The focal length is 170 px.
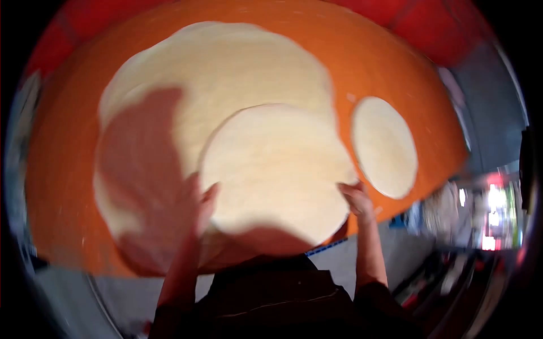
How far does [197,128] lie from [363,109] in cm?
53.8

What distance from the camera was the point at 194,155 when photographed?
0.379 metres

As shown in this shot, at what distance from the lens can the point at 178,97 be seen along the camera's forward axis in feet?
1.335

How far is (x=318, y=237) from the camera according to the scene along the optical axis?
0.408m

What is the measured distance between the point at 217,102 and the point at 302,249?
17.21 inches

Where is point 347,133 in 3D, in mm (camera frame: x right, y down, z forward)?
(245, -117, 497)

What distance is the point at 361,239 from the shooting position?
360mm

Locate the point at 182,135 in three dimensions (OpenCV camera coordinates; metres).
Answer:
(-0.214, -0.088, 0.388)

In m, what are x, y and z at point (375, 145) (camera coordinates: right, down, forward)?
(0.364, -0.086, 0.511)

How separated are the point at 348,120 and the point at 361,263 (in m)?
0.427

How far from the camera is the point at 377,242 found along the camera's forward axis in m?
0.331

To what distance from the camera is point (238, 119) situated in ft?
1.398

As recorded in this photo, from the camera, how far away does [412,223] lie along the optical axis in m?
1.202

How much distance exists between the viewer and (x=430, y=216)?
98.8cm

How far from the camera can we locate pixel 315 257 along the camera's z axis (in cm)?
126.6
